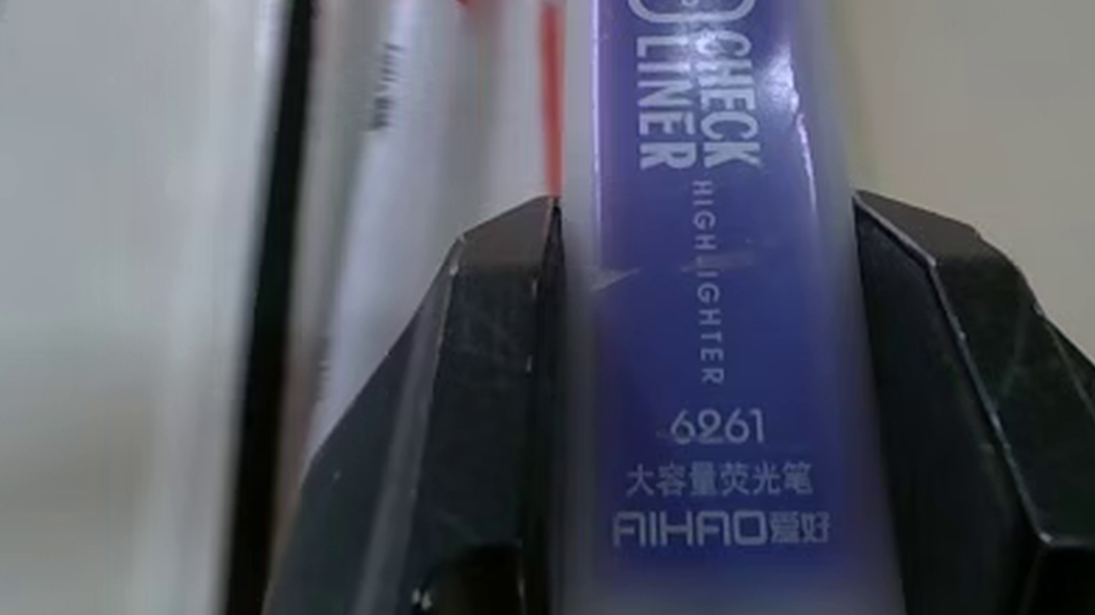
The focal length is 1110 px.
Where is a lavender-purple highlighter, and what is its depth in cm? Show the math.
Location: (696, 230)
Endpoints: (562, 204), (847, 204)
Span in the image = 847 − 562 = 285 px
Real span ≈ 2.3 cm
Distance from the camera = focal length × real span ÷ span in the image = 1110 × 2.3 ÷ 285 = 9.0 cm
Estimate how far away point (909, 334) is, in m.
0.077
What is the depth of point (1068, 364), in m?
0.068
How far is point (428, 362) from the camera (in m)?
0.070
